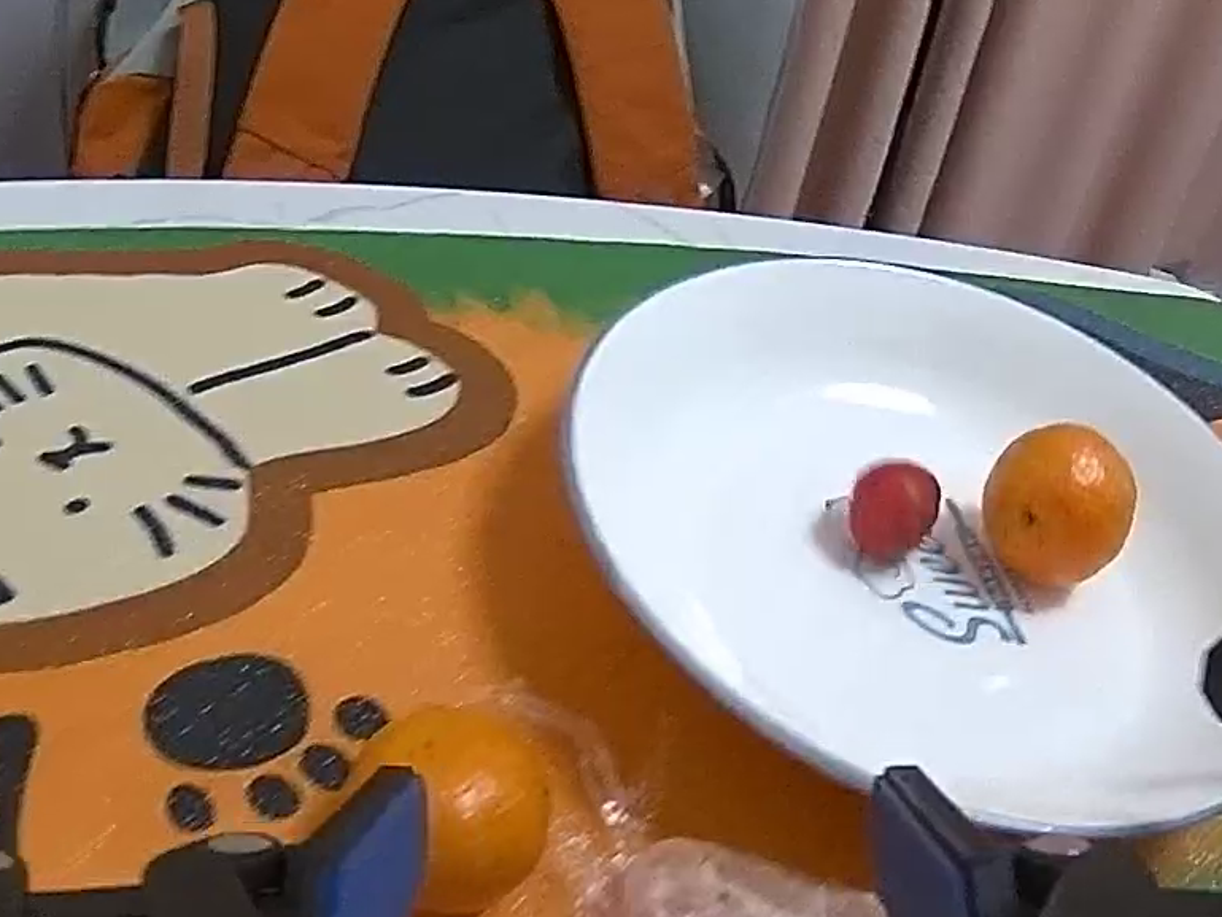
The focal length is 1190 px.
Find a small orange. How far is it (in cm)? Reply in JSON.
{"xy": [1059, 493], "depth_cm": 30.0}
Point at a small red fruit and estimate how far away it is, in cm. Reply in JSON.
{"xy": [890, 515], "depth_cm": 30.8}
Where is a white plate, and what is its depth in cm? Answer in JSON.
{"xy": [731, 407], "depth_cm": 33.3}
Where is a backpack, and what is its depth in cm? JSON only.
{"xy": [369, 19], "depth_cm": 60.5}
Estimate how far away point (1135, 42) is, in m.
1.599
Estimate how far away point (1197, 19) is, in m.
1.591
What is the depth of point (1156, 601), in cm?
32.1
